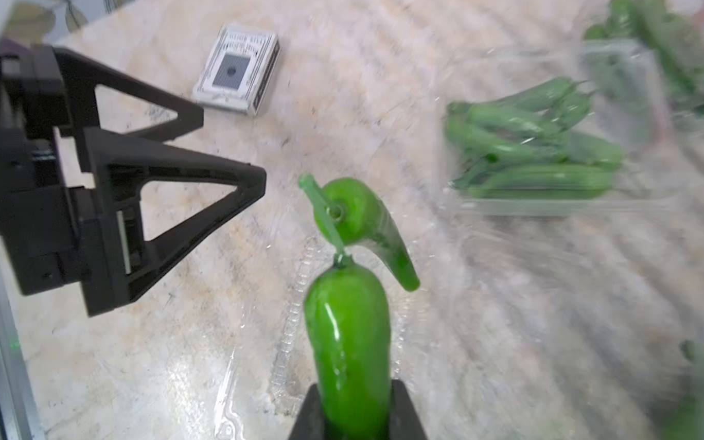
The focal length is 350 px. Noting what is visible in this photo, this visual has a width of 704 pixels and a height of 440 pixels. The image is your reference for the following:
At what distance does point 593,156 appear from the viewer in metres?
0.265

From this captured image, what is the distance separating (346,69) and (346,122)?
61 millimetres

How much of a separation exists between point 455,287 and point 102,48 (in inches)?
17.66

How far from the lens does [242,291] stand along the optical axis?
11.74 inches

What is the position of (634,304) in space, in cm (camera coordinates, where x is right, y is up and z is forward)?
(22.7, -6.3, 27.9)

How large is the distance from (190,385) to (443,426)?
19.9 cm

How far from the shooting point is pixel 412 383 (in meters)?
0.270

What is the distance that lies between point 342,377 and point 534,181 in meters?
0.248

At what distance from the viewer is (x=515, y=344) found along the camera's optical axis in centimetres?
27.5

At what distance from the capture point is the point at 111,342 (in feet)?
0.959

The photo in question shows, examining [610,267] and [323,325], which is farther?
[610,267]

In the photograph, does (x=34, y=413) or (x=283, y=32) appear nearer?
(x=34, y=413)

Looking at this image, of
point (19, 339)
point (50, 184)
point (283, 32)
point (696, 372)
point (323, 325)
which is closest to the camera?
point (323, 325)

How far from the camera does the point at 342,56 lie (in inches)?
14.36

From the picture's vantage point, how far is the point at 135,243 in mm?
138

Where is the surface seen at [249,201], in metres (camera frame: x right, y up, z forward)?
(-0.048, 0.008, 0.161)

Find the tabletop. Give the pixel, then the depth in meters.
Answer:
[139,369], 0.285 meters

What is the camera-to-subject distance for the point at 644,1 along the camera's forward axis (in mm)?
308

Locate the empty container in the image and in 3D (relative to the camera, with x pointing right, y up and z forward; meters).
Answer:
(256, 397), at (-0.075, -0.128, 0.274)
